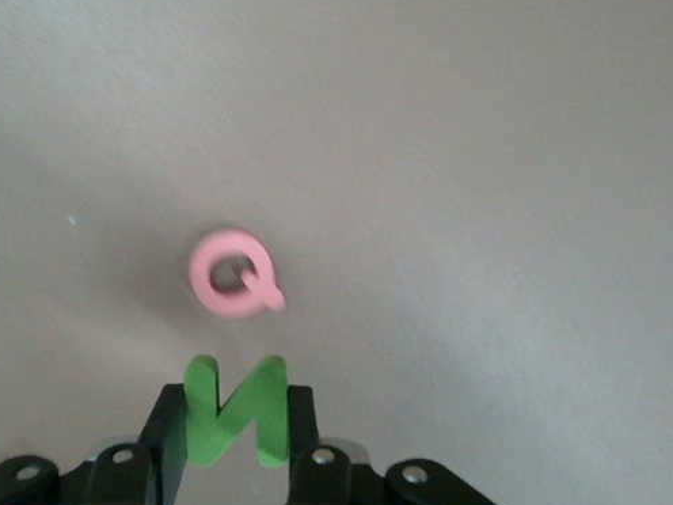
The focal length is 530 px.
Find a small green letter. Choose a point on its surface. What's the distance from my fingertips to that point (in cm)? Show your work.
Where the fingertips would meet: at (235, 435), depth ≈ 16.4 cm
Small green letter: at (259, 399), depth ≈ 14.7 cm
Ahead = object depth − fingertip depth = 14.7 − 16.4 = -1.7 cm
Right of the fingertips ≈ 0.8 cm
Down from the fingertips ≈ -1.7 cm
Total distance = √(ahead² + right² + down²) = √((-1.7)² + 0.8² + (-1.7)²) = 2.5 cm
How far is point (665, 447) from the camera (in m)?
0.24
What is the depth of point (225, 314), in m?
0.21
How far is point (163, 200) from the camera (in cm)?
20.6
